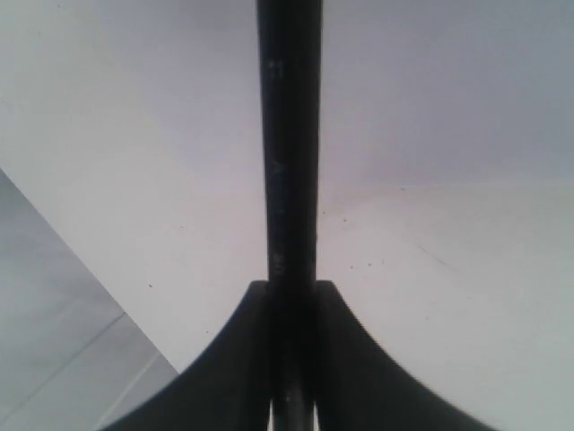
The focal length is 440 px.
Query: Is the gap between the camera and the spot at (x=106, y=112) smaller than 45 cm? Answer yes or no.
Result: Yes
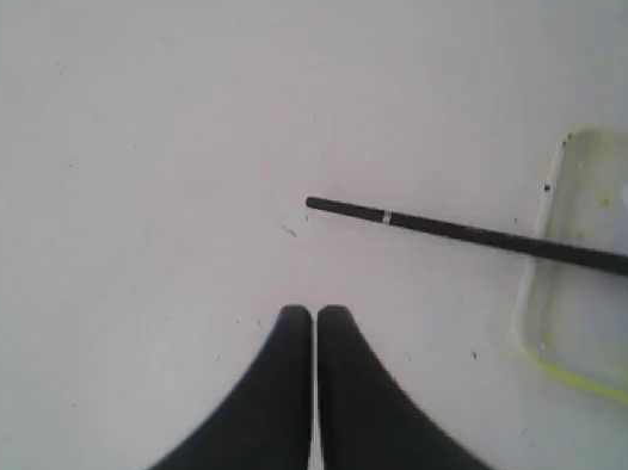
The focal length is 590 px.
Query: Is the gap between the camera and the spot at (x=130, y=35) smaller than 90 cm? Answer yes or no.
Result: Yes
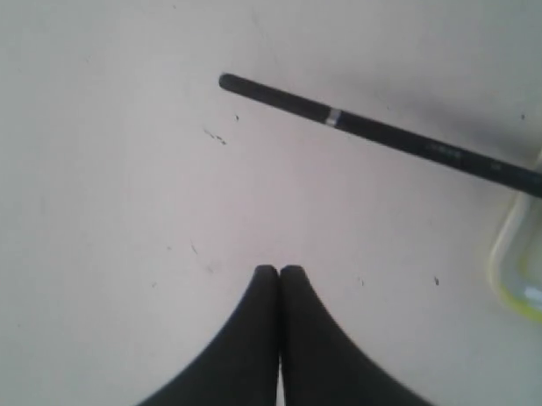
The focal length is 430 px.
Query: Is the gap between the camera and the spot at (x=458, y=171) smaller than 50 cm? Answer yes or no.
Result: Yes
